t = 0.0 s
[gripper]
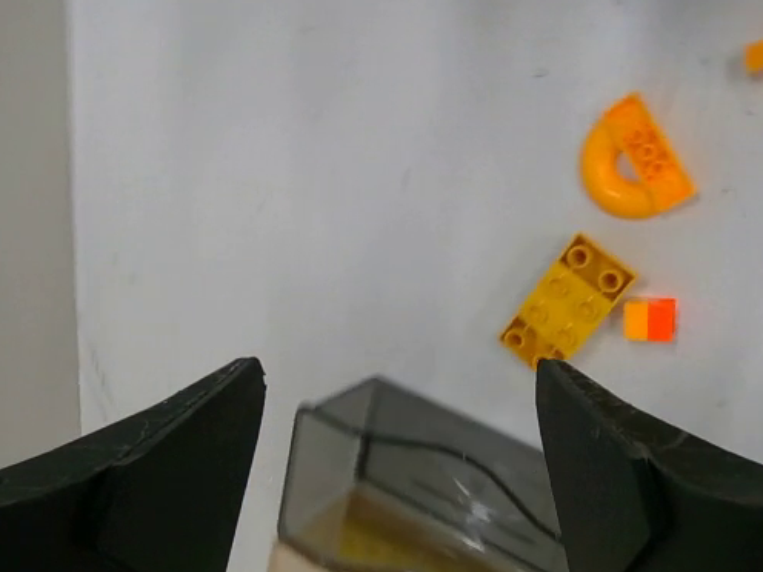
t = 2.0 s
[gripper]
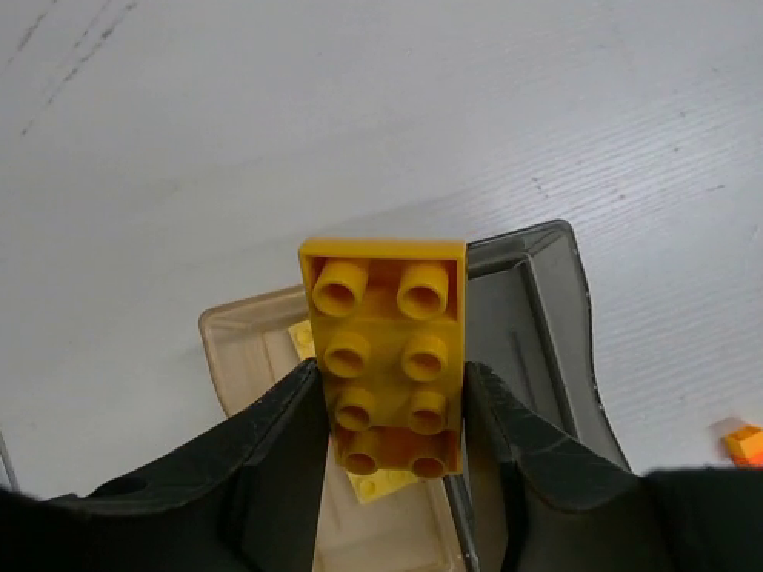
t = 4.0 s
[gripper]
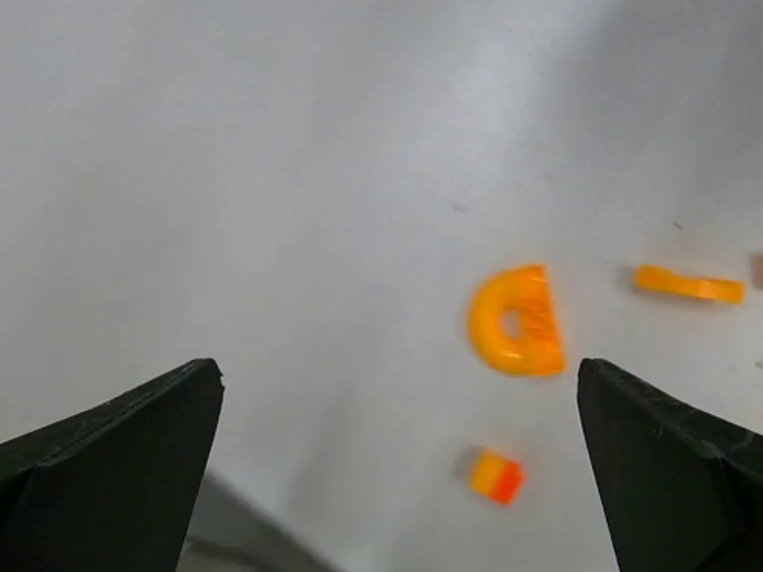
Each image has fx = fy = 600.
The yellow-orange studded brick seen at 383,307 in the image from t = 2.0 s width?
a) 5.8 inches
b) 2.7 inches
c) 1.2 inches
c
